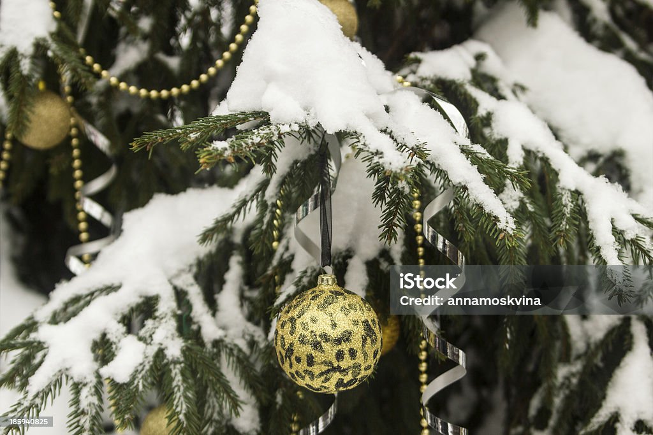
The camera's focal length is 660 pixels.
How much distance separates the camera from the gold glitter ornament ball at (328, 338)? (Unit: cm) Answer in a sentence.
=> The camera sees the gold glitter ornament ball at (328, 338) at a depth of 48.3cm.
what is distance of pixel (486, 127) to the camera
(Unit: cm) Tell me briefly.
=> Along the camera's viewing axis, pixel (486, 127) is 64.8cm out.
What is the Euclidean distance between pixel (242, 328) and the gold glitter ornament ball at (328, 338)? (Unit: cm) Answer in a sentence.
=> Pixel (242, 328) and the gold glitter ornament ball at (328, 338) are 21.6cm apart.
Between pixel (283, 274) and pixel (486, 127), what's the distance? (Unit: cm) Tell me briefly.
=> As the crow flies, pixel (283, 274) to pixel (486, 127) is 24.5cm.
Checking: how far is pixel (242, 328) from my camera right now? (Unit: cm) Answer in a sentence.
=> The distance between the camera and pixel (242, 328) comes out to 67.8cm.
